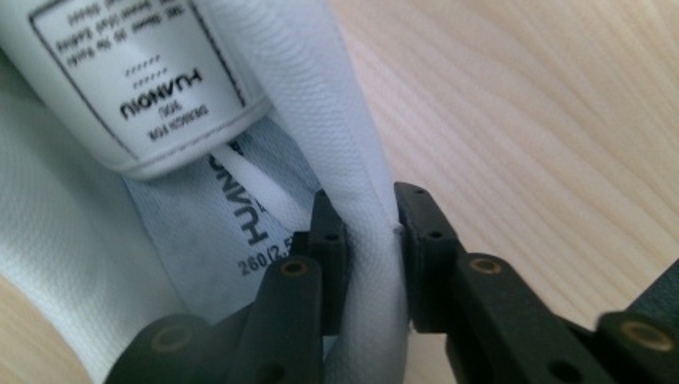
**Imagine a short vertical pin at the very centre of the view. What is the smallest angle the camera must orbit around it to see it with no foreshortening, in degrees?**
82

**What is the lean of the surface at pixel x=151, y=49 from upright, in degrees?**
82

